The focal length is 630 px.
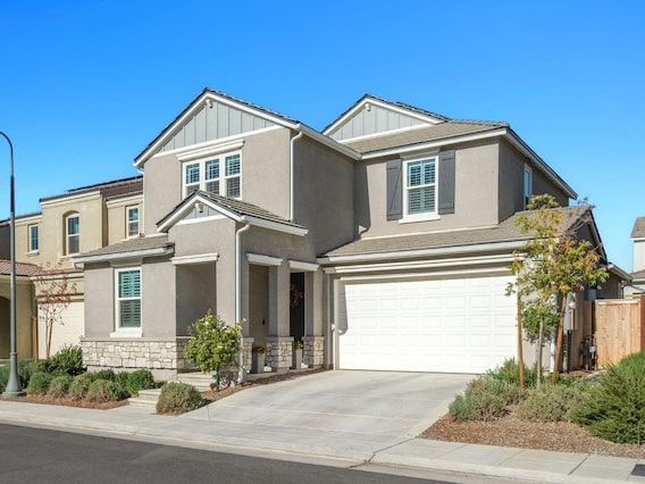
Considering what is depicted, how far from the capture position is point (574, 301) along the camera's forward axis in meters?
15.4

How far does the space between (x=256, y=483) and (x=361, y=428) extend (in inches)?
147

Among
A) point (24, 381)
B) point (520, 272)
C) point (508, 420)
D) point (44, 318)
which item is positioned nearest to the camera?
point (508, 420)

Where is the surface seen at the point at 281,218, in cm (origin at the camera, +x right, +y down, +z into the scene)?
(-115, -65, 1748)

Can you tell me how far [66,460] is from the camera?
9.37 m

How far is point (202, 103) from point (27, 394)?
9766mm

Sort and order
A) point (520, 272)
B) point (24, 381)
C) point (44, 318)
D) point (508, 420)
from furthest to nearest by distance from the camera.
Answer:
point (44, 318) → point (24, 381) → point (520, 272) → point (508, 420)

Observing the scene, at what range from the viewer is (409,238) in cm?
1833

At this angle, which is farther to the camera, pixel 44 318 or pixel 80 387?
pixel 44 318

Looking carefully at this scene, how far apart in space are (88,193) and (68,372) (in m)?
10.1

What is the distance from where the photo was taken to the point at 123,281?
1886 centimetres

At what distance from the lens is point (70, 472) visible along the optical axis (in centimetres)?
862

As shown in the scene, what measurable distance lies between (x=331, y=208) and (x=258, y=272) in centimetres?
297

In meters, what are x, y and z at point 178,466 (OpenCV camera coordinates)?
(-2.06, 3.21, 8.97)

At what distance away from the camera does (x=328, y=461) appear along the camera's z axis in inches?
370

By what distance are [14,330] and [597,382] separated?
14.2 m

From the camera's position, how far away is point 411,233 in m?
18.8

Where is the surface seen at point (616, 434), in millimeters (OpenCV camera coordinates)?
(4461, 2925, 9580)

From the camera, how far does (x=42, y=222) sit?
28.5 m

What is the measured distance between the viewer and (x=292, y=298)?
1895cm

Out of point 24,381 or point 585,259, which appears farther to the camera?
point 24,381

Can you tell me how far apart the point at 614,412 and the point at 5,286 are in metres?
23.4

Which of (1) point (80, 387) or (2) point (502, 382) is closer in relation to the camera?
(2) point (502, 382)
